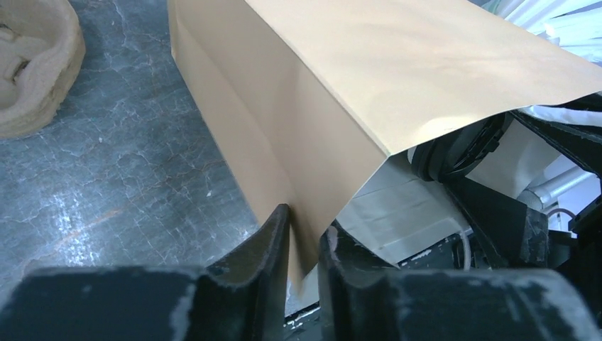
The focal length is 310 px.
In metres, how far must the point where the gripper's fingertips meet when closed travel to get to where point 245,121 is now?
0.057

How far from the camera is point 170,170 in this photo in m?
0.296

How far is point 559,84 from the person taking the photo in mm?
144

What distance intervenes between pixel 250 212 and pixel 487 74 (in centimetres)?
26.1

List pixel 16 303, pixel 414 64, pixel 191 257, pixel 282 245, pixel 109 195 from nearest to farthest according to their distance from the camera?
pixel 16 303 → pixel 282 245 → pixel 414 64 → pixel 109 195 → pixel 191 257

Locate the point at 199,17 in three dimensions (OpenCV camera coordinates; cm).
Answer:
(-6.8, -9.8, 19.4)

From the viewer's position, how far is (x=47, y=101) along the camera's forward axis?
0.195 m

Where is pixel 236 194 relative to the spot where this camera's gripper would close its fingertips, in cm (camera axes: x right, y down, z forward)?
(-7.3, 0.6, 17.9)

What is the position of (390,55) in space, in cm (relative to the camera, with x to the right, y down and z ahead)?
(3.5, -4.8, 12.8)

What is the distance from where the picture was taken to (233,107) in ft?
0.578

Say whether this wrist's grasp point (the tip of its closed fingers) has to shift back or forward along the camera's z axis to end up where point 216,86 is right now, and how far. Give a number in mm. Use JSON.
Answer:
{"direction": "forward", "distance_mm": 43}

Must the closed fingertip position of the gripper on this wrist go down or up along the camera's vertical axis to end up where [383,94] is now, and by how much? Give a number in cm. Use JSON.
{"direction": "up", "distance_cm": 4.5}

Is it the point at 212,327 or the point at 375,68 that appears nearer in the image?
the point at 212,327

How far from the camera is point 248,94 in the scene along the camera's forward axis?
155mm

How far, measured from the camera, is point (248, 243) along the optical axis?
9.3cm

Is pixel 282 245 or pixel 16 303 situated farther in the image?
pixel 282 245

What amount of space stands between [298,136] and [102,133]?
22.9 centimetres

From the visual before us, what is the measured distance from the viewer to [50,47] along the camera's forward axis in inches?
8.76

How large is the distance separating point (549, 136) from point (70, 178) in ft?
1.120

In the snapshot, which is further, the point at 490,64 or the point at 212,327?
the point at 490,64

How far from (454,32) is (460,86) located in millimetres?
58

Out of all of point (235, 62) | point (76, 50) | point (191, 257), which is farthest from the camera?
point (191, 257)

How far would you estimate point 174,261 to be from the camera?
0.970 ft

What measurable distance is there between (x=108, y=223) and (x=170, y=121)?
0.354ft

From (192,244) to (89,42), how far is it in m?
0.203

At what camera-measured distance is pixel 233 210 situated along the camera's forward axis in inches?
12.84

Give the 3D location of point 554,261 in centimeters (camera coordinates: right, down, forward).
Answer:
(16.7, 6.1, 20.4)
